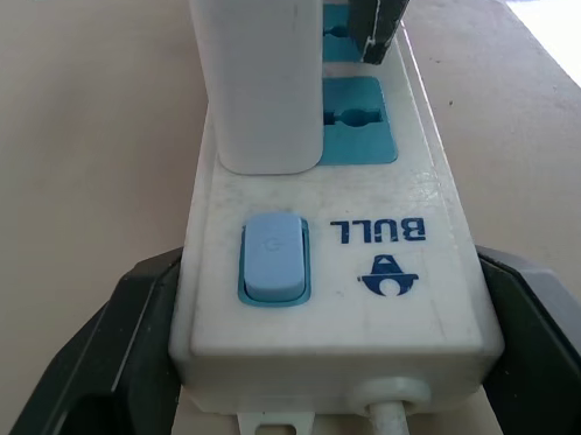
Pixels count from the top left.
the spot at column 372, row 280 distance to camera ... 84 mm.
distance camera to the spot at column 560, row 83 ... 184 mm.
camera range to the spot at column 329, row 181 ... 102 mm.
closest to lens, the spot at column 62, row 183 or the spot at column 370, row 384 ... The spot at column 370, row 384.
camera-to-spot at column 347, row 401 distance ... 89 mm.
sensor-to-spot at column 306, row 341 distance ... 77 mm.
